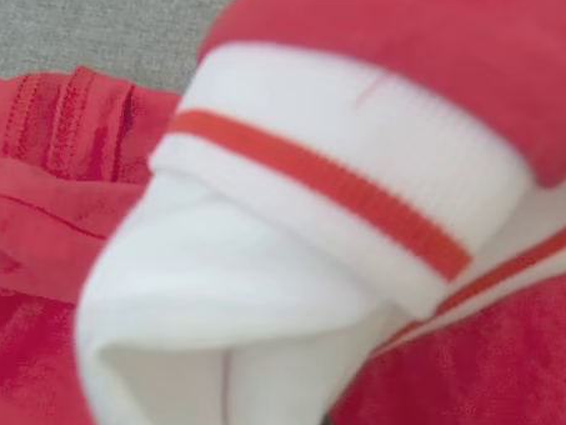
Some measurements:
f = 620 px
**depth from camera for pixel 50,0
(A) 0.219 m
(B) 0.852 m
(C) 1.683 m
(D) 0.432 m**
A

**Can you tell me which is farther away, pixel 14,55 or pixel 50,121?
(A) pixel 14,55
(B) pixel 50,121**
A

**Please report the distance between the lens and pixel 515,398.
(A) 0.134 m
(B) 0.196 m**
A

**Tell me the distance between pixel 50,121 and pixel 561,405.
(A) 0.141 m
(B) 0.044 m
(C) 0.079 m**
A

